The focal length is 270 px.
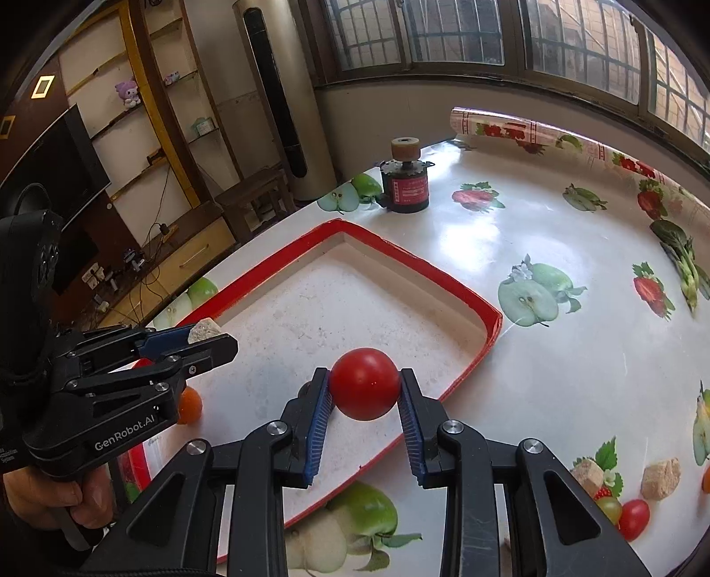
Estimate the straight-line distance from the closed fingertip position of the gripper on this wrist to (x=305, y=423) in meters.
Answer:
0.05

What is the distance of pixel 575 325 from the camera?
184 millimetres

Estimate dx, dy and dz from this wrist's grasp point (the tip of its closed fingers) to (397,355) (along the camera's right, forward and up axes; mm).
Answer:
(25, 71, 0)

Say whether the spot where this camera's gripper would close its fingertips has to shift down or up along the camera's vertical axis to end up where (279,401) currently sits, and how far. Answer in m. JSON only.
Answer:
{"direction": "down", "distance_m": 0.035}

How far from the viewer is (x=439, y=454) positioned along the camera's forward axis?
0.224ft

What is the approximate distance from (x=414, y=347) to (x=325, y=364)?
70mm

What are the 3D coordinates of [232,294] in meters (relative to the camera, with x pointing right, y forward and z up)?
(-0.129, 0.250, 0.011)

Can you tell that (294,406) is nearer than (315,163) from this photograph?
Yes

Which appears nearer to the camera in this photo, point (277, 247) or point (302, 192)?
point (277, 247)

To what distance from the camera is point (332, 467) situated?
15.5cm

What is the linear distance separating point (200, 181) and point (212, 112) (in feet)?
1.65

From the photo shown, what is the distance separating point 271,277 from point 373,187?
0.641 feet

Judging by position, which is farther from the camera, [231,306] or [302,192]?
[302,192]

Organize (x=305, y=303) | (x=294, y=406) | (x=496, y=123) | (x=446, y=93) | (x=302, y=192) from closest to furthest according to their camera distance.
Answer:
(x=294, y=406) < (x=305, y=303) < (x=496, y=123) < (x=446, y=93) < (x=302, y=192)

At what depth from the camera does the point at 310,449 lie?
7.0 centimetres

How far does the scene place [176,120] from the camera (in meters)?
1.15

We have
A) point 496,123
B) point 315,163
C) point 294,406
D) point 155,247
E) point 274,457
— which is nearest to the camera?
point 274,457

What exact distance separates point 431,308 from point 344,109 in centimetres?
188.6

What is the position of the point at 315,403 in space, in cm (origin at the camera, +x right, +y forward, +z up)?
(-1.6, 8.9, -3.4)

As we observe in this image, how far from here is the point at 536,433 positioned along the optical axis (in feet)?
0.47

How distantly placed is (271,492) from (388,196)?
0.33 metres

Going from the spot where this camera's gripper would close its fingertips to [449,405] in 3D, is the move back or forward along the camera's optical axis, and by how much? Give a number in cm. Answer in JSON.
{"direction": "forward", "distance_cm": 4.2}

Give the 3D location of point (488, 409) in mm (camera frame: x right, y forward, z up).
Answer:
(86, 163, -70)

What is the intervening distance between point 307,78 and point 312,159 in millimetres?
609

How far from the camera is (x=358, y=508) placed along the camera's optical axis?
0.446 feet

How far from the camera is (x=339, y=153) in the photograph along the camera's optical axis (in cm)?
189.6

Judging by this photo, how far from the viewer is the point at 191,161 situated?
139.2cm
